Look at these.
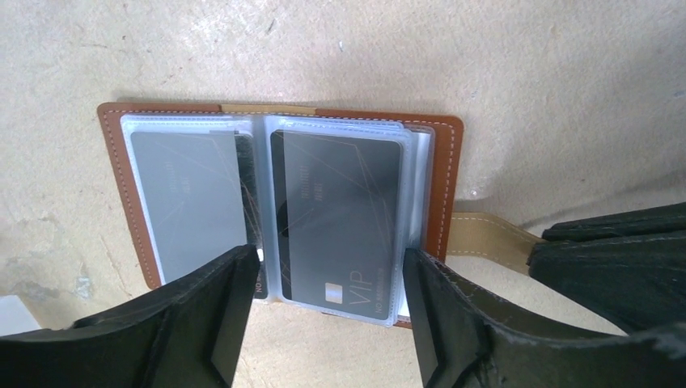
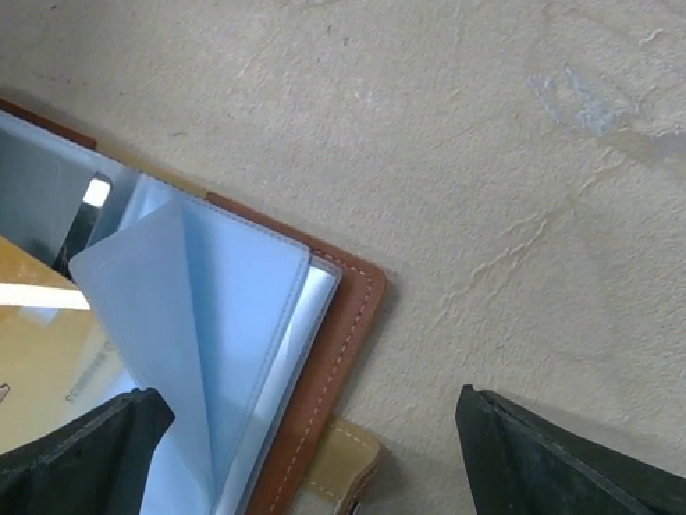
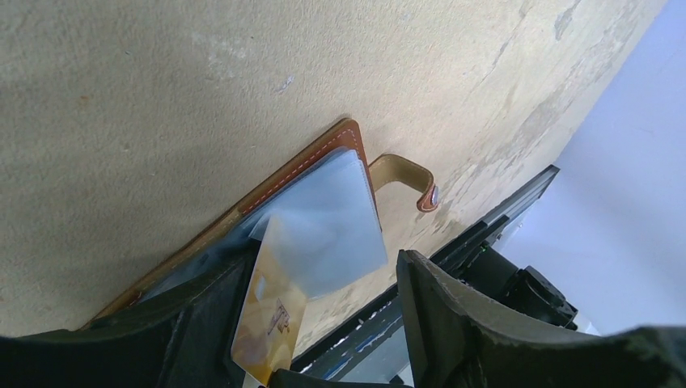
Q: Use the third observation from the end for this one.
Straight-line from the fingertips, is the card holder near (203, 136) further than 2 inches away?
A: yes
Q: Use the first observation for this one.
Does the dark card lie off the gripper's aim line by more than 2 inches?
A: no
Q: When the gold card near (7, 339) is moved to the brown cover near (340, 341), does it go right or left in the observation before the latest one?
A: right
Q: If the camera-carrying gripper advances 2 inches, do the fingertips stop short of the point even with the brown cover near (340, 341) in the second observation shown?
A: no
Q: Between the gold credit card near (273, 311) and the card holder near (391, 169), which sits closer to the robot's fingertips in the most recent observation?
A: the gold credit card
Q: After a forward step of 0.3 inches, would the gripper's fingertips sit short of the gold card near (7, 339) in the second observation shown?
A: yes
